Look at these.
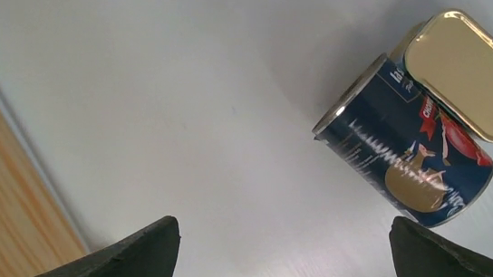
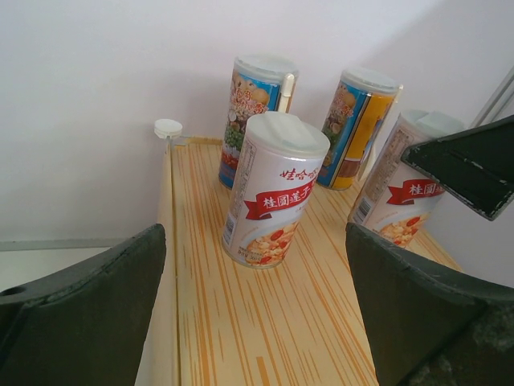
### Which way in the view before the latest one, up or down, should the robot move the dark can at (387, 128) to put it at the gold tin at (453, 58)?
Up

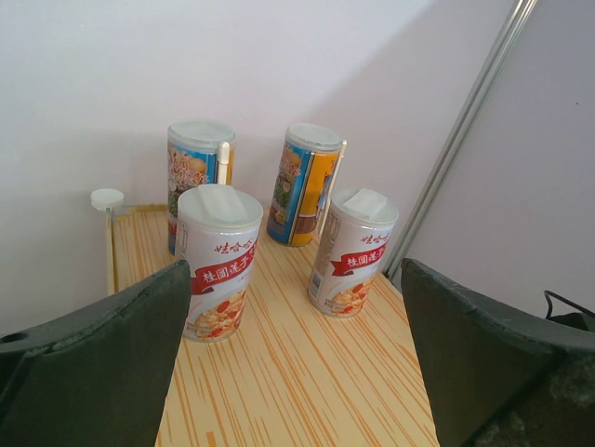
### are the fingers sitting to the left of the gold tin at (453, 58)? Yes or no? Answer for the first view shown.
Yes

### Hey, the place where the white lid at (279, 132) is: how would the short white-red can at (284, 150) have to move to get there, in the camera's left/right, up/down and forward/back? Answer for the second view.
0.3 centimetres left; 1.5 centimetres up; 1.2 centimetres forward

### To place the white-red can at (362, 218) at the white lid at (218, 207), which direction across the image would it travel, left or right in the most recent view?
Left

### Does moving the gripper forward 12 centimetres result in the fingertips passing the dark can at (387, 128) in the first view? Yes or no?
Yes

